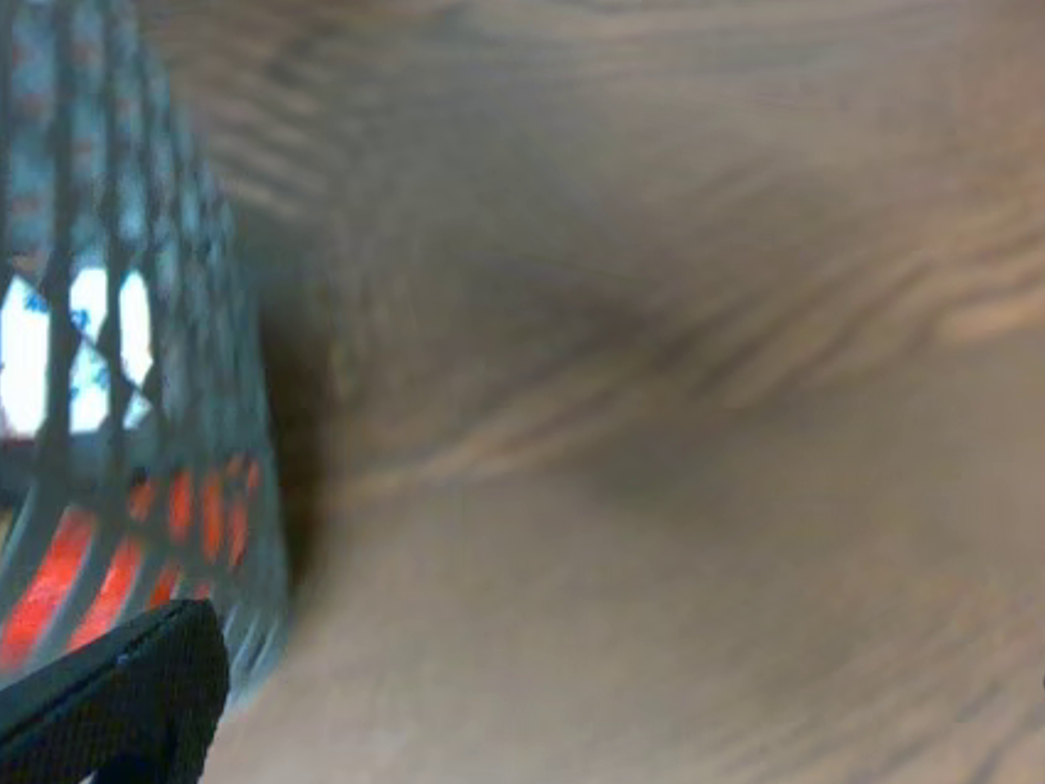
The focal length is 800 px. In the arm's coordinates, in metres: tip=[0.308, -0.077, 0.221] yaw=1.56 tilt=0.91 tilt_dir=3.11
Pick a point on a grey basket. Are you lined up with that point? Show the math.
Grey basket: at (158, 490)
Where the gripper would land, going straight down: (619, 749)
Error right in the image ≈ -0.115 m
Error up in the image ≈ 0.051 m
Image right, in the arm's axes = (cos(yaw), sin(yaw)) = (cos(1.56), sin(1.56)) = (0.011, 1.000)
Image up, in the arm's axes = (-sin(yaw), cos(yaw)) = (-1.000, 0.011)
Move = error right · image right + error up · image up = -0.115 · (0.011, 1.000) + 0.051 · (-1.000, 0.011) = (-0.052, -0.114) m
Target = tip + move = (0.308, -0.077) + (-0.052, -0.114) = (0.256, -0.191) m
Length of the move = √((-0.052)² + (-0.114)²) = 0.125 m
Lined up (within 0.02 m)? 0.125 ≥ 0.02, so no
